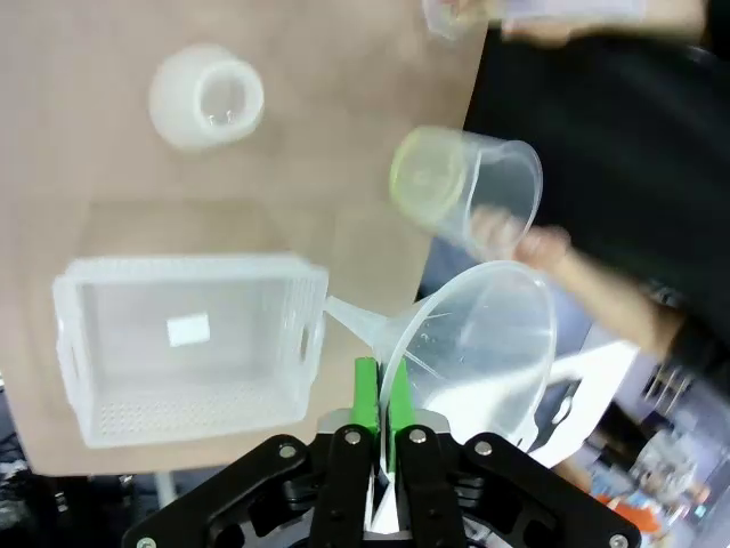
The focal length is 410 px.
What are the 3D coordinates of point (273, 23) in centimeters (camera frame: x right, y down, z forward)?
(-9.8, -26.7, 36.9)

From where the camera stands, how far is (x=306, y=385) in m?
0.51

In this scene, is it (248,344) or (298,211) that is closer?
(298,211)

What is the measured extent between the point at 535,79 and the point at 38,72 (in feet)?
1.90

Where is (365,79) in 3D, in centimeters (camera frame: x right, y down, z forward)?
(-0.2, -23.3, 44.7)

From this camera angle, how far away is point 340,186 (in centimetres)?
49.3

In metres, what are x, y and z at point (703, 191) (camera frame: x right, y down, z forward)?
(0.366, -0.095, 0.337)

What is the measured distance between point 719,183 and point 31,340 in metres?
0.79

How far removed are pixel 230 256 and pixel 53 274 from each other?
8.27 inches

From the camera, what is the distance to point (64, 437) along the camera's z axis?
0.42 metres

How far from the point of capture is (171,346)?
464mm

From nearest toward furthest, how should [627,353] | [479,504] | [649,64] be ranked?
1. [479,504]
2. [649,64]
3. [627,353]

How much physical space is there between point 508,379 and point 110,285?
0.41 metres

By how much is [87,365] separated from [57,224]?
0.17 m

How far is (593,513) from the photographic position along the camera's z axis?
0.07m

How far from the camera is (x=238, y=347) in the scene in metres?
0.51

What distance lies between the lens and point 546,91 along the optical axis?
0.46 metres

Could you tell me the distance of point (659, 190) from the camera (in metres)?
0.38

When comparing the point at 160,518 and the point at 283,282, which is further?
the point at 283,282

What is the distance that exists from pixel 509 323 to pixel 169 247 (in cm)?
37.5

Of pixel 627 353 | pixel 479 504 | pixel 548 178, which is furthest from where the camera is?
pixel 627 353

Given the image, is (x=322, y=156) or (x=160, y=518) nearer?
(x=160, y=518)

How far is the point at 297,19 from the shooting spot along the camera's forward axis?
0.38 metres
